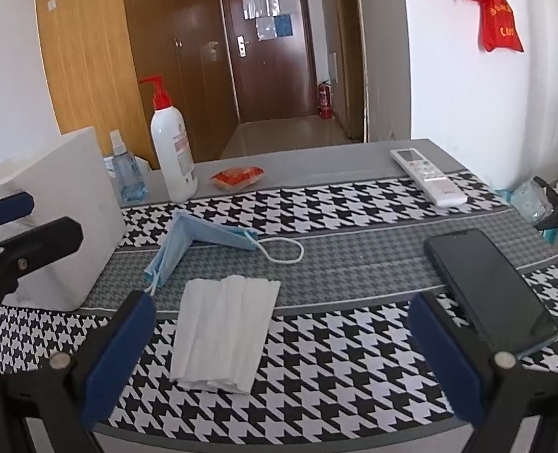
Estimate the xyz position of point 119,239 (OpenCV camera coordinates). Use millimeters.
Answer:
(-220, 21, 393)

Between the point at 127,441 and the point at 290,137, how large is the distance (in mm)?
3145

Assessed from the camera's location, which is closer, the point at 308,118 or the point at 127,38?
the point at 127,38

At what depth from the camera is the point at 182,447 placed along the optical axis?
0.546ft

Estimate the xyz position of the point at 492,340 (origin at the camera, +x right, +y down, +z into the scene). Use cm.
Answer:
(16.0, 8.9, 18.5)

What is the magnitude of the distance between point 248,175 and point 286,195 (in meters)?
0.071

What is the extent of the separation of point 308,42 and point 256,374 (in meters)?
3.867

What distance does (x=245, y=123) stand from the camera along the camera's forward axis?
3.861m

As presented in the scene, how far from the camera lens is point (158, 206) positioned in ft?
1.568

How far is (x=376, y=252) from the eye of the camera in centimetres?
31.6

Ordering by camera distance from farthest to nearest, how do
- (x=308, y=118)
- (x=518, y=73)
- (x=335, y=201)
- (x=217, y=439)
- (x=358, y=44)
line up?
(x=308, y=118) > (x=358, y=44) > (x=518, y=73) > (x=335, y=201) > (x=217, y=439)

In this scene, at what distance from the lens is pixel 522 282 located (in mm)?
221

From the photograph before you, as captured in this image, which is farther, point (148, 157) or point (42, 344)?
point (148, 157)

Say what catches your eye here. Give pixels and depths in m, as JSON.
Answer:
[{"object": "red-pump bottle", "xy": [173, 148], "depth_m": 0.430}, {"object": "blue face mask", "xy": [180, 237], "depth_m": 0.345}, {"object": "folded white face mask", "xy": [226, 330], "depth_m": 0.244}, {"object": "white remote", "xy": [429, 177], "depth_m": 0.397}, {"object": "small blue spray bottle", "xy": [125, 174], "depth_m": 0.483}, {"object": "white foam box", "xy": [50, 209], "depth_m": 0.255}]

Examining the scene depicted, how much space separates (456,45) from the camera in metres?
1.051

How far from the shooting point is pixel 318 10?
10.056ft

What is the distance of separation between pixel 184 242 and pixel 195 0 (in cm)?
269.2

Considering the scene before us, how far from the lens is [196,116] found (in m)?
2.211
